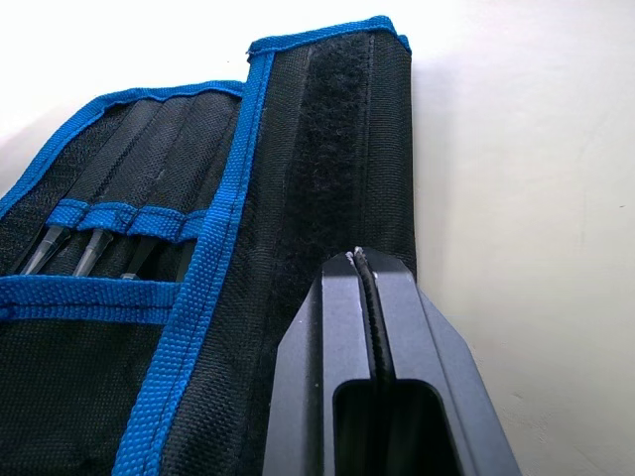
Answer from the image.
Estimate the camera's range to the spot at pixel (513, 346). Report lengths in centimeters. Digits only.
9.1
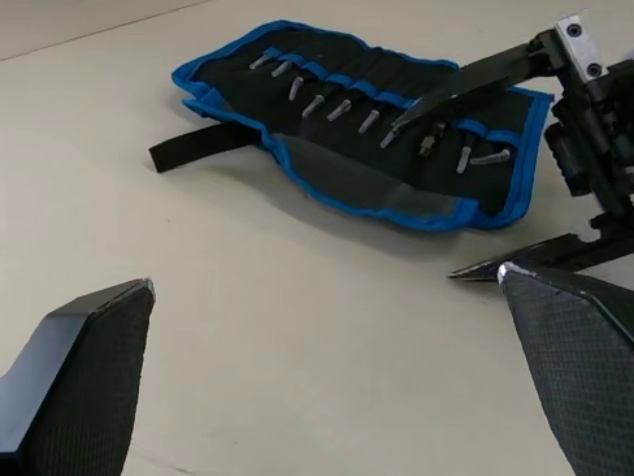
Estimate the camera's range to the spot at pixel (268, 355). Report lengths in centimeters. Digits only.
18.3
